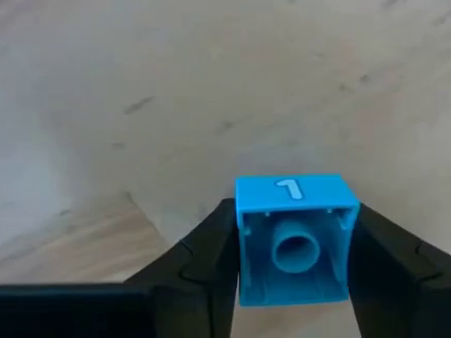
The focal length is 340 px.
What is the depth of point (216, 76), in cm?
8.8
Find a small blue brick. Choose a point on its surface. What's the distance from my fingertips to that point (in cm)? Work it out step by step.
Where the fingertips would meet: pixel (291, 212), depth ≈ 11.0 cm
Small blue brick: pixel (297, 209), depth ≈ 8.1 cm
Ahead = object depth - fingertip depth = 8.1 - 11.0 = -2.9 cm
Right of the fingertips ≈ -0.1 cm
Down from the fingertips ≈ -0.6 cm
Distance = √(ahead² + right² + down²) = √((-2.9)² + (-0.1)² + (-0.6)²) = 3.0 cm
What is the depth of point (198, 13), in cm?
8.1
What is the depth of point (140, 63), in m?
0.084
